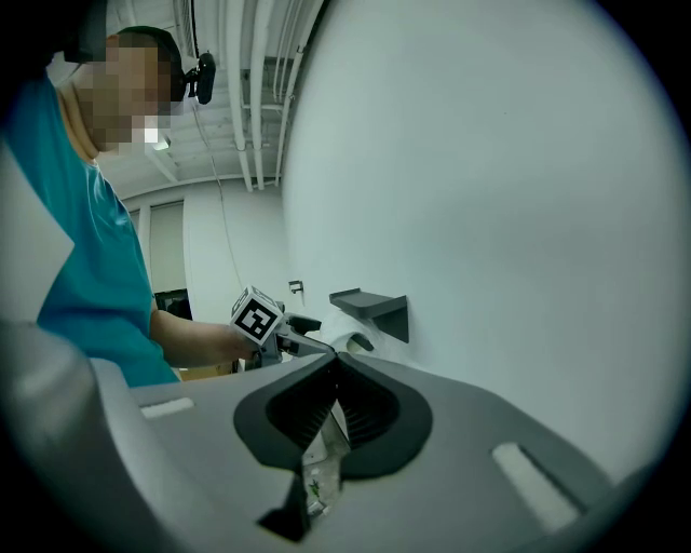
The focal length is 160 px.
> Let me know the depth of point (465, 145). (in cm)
About 13.6 centimeters
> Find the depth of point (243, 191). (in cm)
About 209.4 centimeters
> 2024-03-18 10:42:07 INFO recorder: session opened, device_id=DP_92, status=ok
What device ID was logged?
The logged device ID is DP_92.
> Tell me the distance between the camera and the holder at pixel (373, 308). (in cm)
About 24.8 centimeters
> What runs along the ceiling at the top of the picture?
White pipes
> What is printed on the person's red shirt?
The shirt is blue, with no print visible.
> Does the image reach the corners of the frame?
No, the wide-angle view leaves the corners dark.
